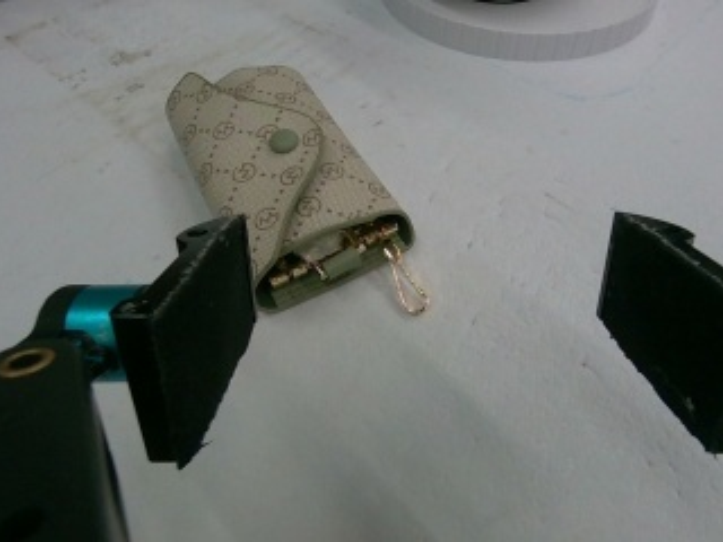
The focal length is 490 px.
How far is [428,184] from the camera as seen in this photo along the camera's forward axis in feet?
0.667

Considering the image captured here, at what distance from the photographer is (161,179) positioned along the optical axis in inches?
8.24

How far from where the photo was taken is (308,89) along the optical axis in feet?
0.700

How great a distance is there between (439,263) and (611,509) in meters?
0.093

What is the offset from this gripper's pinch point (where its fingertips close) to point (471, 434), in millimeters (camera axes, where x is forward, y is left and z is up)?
(31, -17, -42)

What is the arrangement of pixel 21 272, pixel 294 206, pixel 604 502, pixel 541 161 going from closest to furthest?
pixel 604 502
pixel 294 206
pixel 21 272
pixel 541 161

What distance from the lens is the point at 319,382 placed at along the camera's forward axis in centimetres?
15.4

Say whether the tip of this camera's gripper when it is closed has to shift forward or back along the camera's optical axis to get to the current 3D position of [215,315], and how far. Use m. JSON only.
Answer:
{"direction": "back", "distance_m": 0.021}

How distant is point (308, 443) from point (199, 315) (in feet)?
0.242

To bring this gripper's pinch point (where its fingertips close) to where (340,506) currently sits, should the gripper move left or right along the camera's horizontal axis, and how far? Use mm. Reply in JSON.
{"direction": "left", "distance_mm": 21}

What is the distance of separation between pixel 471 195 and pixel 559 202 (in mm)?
36

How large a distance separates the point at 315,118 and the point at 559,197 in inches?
4.06

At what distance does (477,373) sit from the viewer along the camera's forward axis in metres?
0.153

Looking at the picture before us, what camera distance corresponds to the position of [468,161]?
0.689 ft

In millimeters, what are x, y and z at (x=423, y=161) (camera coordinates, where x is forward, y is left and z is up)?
(211, -27, 47)

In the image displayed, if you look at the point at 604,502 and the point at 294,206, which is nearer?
the point at 604,502

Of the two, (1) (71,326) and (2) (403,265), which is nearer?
(1) (71,326)

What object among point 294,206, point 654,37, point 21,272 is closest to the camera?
point 294,206

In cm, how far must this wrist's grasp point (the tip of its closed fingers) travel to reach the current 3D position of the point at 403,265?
6.6

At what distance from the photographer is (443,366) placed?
155mm

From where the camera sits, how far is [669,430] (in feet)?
0.458

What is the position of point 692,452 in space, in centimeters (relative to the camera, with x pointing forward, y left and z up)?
(13.5, -9.5, -5.2)

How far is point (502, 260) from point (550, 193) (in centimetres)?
4.3

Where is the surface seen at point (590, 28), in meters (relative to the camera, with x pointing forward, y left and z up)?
(0.247, -0.119, 0.126)

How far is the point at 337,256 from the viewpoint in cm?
16.5

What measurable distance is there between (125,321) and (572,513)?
0.398ft

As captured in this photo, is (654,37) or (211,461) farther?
(654,37)
